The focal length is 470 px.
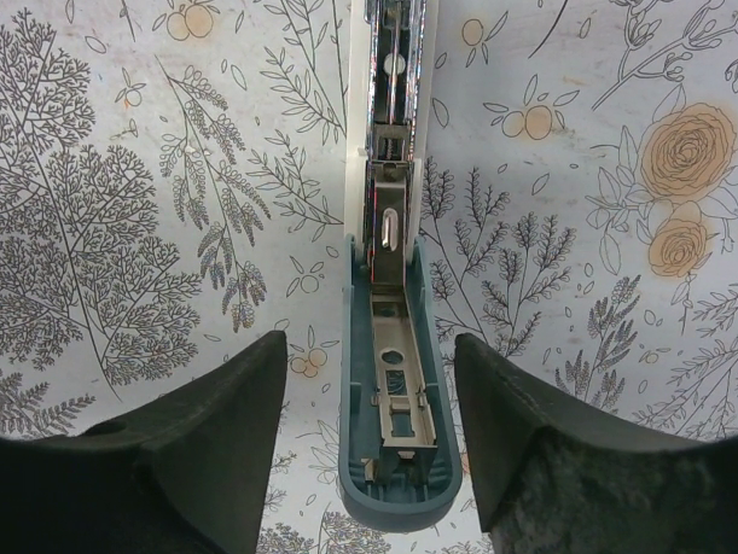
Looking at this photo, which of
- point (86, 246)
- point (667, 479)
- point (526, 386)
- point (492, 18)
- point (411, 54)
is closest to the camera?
point (667, 479)

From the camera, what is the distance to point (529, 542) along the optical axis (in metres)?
0.077

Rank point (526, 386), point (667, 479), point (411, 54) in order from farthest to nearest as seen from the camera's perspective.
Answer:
1. point (411, 54)
2. point (526, 386)
3. point (667, 479)

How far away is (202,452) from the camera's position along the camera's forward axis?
3.04 inches

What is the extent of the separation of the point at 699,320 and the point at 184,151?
0.242 metres

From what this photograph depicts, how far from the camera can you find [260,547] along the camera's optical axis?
0.862 feet

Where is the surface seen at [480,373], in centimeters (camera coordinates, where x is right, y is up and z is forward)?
(2.7, -2.3, 11.3)

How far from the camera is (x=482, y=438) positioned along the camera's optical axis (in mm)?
110

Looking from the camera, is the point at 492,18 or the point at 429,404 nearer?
the point at 429,404

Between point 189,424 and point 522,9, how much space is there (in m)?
0.174

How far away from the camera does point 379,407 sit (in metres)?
0.119

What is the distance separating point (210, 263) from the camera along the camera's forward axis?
0.199m

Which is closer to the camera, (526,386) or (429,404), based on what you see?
(526,386)

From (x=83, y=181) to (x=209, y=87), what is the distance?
0.063 metres

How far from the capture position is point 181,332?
211 mm

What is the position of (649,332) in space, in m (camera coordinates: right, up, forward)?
(0.134, -0.027, 0.222)

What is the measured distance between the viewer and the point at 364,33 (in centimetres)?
17.0

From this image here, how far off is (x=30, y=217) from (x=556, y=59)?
0.701 ft

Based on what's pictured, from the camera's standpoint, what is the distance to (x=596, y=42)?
0.174 meters

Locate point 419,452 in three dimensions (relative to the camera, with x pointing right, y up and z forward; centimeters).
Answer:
(1.2, -4.1, 10.9)

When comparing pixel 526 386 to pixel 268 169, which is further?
pixel 268 169

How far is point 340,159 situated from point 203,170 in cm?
5.3

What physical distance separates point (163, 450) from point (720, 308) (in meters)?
0.249
